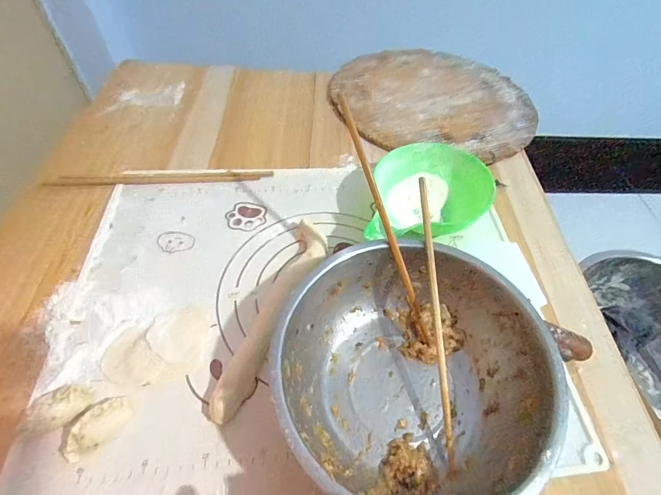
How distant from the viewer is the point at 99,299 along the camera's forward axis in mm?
410

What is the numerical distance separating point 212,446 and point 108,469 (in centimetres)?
7.8

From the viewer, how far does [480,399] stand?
0.35 meters

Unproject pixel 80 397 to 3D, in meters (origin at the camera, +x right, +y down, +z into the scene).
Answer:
(-0.212, 0.129, 0.340)

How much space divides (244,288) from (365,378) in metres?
0.16

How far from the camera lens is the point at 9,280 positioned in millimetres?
424

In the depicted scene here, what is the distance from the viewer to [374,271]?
1.275 ft

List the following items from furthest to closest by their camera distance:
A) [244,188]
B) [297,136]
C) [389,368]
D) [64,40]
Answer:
1. [64,40]
2. [297,136]
3. [244,188]
4. [389,368]

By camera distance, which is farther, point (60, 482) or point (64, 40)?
point (64, 40)

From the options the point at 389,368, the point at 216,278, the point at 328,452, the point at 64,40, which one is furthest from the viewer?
the point at 64,40

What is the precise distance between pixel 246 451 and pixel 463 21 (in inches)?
37.06

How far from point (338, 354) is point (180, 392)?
5.84 inches

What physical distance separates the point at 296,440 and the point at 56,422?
0.21 metres

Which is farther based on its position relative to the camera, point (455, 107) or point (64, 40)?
point (64, 40)

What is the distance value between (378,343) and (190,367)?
0.602 feet

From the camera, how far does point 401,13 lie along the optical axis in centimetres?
89.7

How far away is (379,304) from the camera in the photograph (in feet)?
1.33

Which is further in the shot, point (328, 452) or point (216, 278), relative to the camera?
point (216, 278)

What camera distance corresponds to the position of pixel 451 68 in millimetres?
729

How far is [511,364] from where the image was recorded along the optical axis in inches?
13.49

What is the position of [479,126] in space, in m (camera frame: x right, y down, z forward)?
(0.250, -0.202, 0.613)

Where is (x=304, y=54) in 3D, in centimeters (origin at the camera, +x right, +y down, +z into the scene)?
(-7.0, -53.4, 105.4)

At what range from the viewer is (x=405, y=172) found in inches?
19.79
